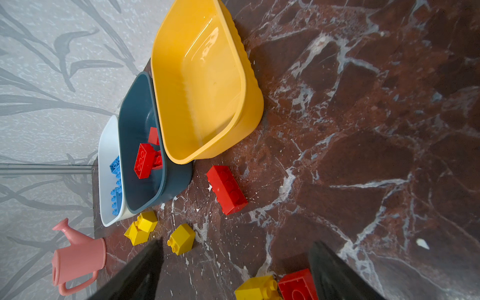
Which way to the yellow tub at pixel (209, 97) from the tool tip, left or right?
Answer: left
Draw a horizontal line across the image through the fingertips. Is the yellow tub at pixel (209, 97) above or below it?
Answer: above
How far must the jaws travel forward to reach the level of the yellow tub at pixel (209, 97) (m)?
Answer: 0.244
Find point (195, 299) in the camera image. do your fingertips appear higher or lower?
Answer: higher
